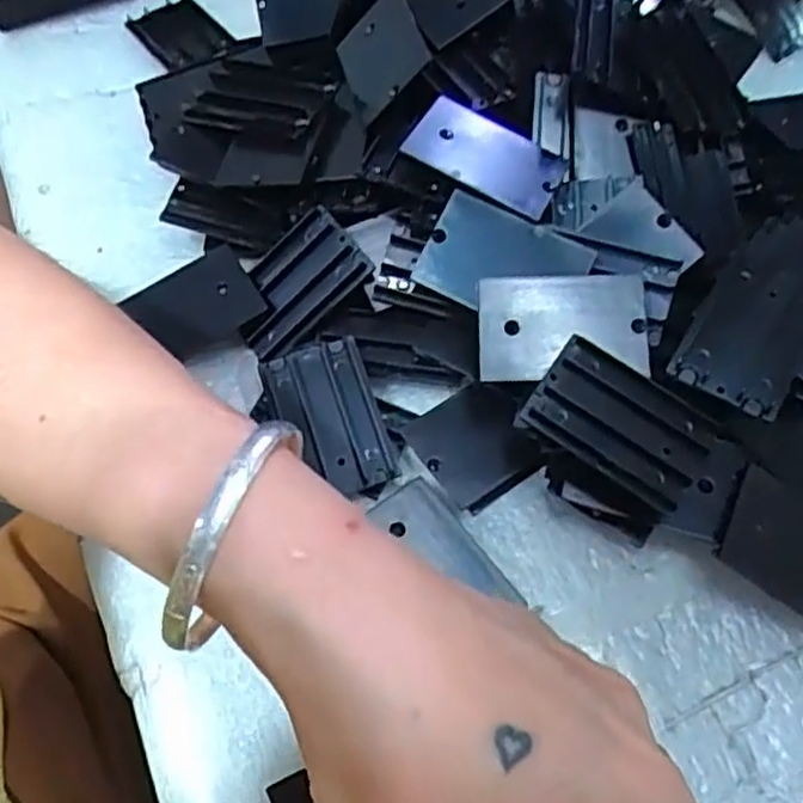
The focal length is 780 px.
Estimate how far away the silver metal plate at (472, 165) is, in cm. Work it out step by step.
Edges: (418, 121), (552, 192)
Actual size ≈ 5.5 cm
Size in pixels = √((552 - 418)² + (192 - 121)²) = 152 px
Depth = focal length × actual size / size in pixels = 780 × 5.5 / 152 = 28.2 cm
